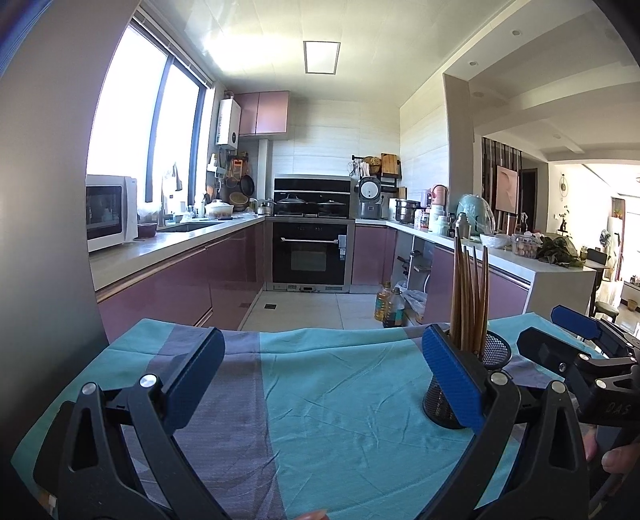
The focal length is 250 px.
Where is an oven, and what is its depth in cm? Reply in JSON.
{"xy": [312, 250], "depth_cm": 252.6}
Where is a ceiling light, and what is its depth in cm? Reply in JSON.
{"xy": [321, 55], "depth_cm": 159.7}
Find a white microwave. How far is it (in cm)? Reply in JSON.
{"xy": [116, 212], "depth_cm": 60.9}
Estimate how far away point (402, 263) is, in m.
2.090
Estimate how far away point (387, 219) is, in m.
2.576
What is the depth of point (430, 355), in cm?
10.1
